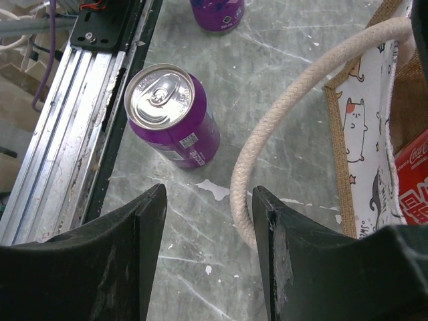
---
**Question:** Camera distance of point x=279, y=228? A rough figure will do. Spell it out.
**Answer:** Nine centimetres

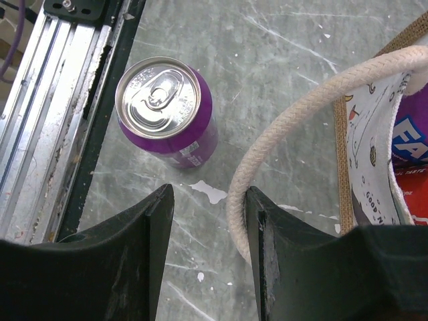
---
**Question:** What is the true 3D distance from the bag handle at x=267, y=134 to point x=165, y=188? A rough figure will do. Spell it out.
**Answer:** Six centimetres

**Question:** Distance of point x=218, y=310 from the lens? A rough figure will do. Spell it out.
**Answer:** Twenty-five centimetres

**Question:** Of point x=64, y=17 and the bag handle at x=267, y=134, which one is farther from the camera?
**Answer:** Point x=64, y=17

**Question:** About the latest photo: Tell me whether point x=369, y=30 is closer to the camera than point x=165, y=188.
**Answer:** No

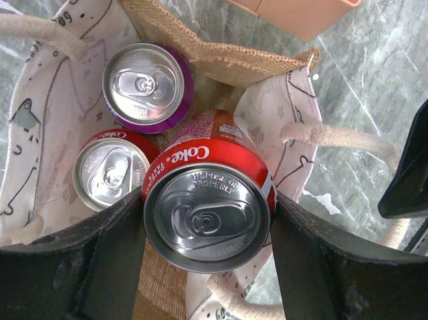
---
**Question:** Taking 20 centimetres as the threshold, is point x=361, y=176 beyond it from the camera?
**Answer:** Yes

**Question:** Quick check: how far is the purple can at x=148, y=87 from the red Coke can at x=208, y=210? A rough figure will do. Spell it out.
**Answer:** Ten centimetres

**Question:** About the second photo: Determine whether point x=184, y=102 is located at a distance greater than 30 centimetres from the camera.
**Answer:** No

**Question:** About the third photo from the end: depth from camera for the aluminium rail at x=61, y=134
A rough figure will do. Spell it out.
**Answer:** Thirty-three centimetres

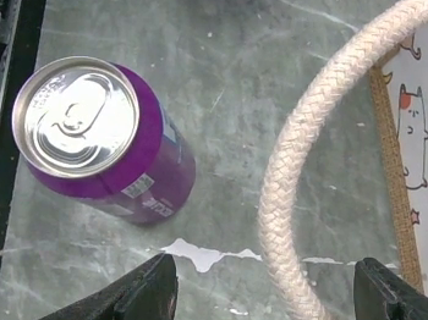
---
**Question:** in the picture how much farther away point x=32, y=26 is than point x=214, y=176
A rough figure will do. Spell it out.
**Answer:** Five centimetres

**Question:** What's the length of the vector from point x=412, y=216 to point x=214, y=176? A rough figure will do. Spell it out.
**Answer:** Thirteen centimetres

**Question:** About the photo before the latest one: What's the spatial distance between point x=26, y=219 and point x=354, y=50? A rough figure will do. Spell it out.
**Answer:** Thirty-five centimetres

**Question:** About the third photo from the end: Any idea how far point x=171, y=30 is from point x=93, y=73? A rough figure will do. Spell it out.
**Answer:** Ten centimetres

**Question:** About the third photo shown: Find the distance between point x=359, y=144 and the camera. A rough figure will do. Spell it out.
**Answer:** Sixteen centimetres

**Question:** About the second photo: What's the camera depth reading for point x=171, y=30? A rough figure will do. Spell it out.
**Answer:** Thirty centimetres

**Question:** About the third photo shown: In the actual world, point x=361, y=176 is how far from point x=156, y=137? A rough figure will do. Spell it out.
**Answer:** Twenty-five centimetres

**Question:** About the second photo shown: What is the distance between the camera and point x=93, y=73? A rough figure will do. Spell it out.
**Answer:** Twenty-nine centimetres

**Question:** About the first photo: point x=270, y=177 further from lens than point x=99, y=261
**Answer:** Yes

